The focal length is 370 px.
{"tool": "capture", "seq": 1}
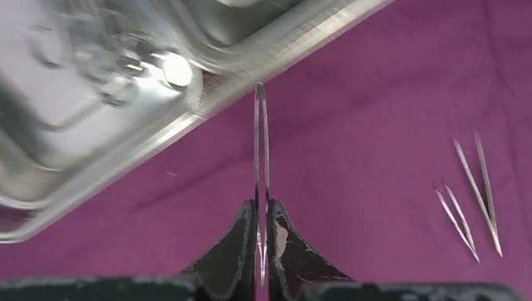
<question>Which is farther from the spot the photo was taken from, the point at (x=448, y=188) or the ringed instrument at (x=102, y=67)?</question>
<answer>The point at (x=448, y=188)</answer>
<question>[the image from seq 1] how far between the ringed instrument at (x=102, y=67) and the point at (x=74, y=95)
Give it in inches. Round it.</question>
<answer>1 inch</answer>
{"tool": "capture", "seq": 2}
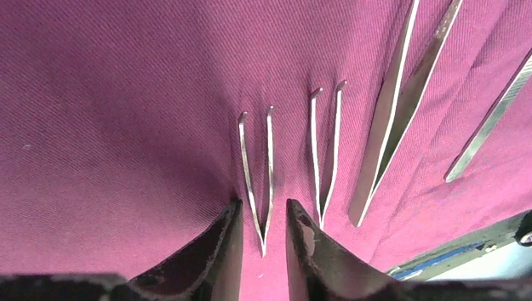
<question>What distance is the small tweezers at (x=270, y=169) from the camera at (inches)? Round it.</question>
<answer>5 inches</answer>
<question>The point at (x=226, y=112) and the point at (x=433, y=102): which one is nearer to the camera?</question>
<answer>The point at (x=226, y=112)</answer>
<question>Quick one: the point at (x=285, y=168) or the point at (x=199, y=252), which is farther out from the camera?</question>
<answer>The point at (x=285, y=168)</answer>
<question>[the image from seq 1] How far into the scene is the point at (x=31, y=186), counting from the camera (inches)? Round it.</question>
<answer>10 inches</answer>
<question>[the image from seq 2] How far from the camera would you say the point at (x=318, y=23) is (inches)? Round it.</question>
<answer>4 inches</answer>
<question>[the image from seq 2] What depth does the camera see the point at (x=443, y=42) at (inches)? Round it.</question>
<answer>5 inches</answer>
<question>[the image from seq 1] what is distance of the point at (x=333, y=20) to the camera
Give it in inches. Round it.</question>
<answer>8 inches</answer>
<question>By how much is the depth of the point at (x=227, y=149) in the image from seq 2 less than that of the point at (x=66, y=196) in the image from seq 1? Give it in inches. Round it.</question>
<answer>4 inches</answer>
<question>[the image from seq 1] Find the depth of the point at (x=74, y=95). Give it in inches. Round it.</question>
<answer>10 inches</answer>
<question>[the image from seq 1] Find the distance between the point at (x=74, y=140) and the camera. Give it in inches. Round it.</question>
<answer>11 inches</answer>
